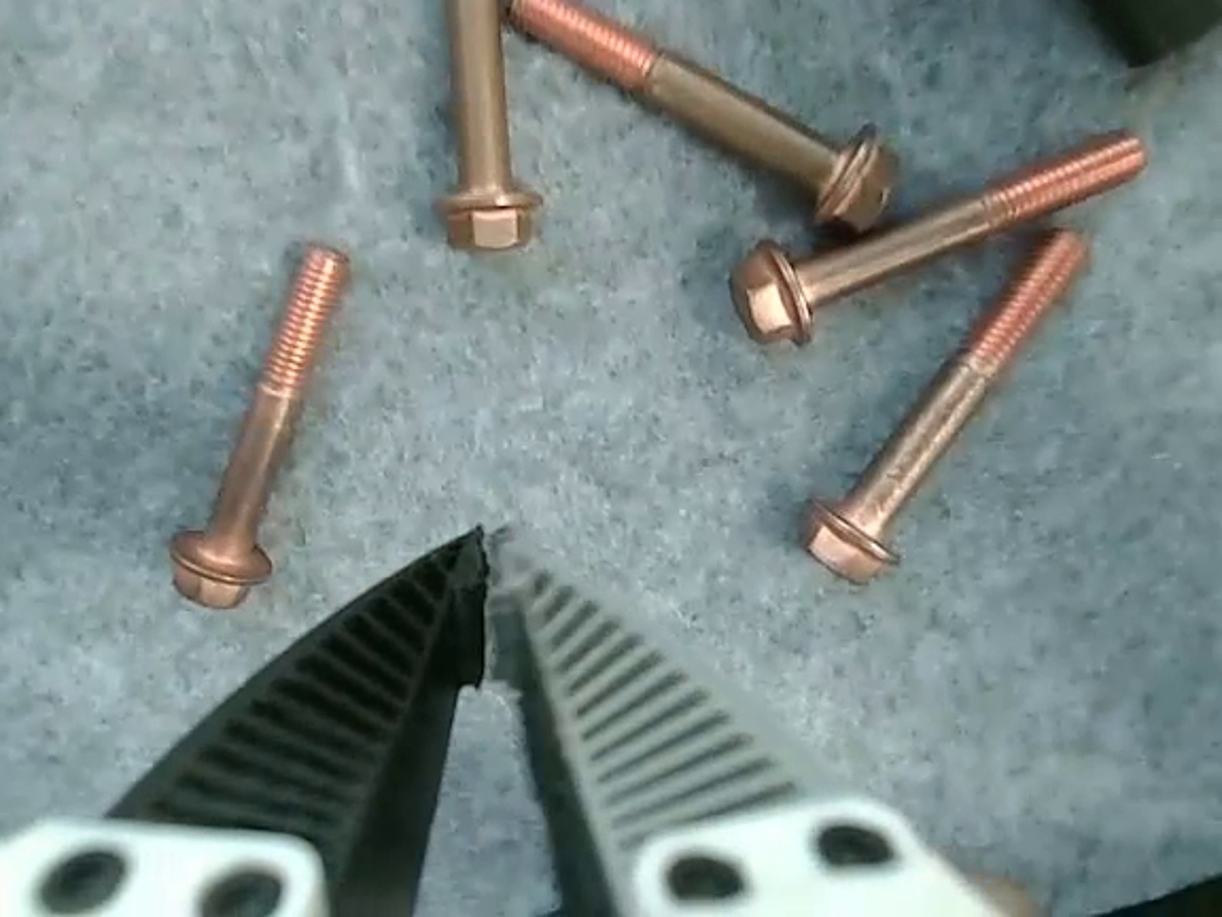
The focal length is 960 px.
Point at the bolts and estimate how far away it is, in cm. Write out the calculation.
Location: (264, 427)
Opposite edges: (200, 604), (349, 269)
Apparent span = √((349 - 200)² + (604 - 269)²) = 367 px
Real span ≈ 7.1 cm
Distance from the camera = focal length × real span / apparent span = 960 × 7.1 / 367 = 18.6 cm
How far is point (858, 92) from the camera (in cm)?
17.1
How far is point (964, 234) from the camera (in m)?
0.17
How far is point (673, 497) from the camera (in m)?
0.19
